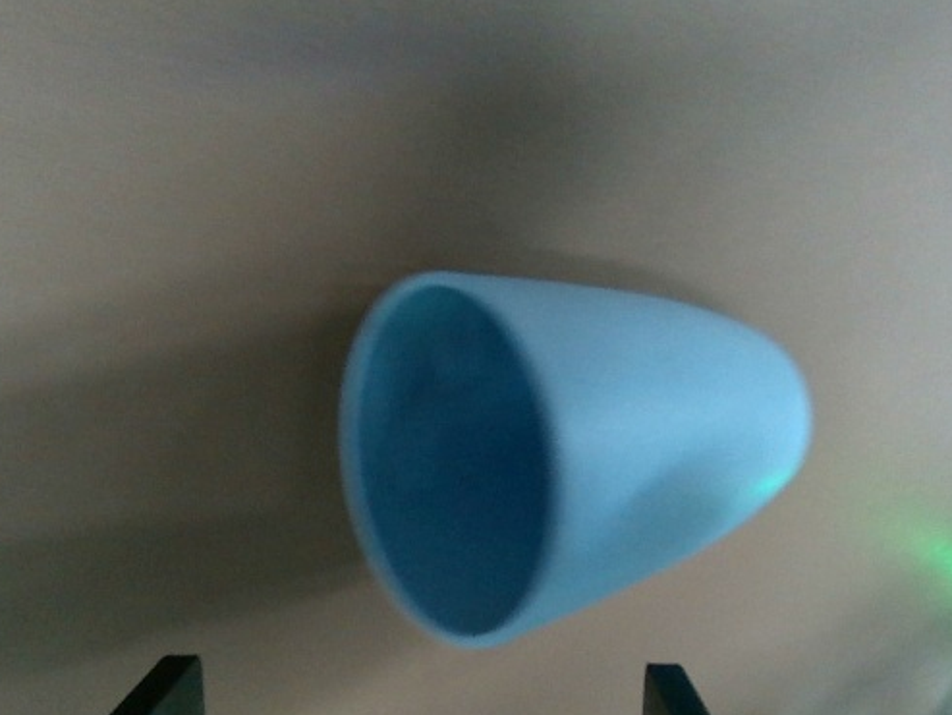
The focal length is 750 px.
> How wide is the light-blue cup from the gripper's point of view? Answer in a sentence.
The width of the light-blue cup is 74 millimetres.
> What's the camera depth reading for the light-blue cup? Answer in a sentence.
The light-blue cup has a depth from the camera of 156 millimetres.
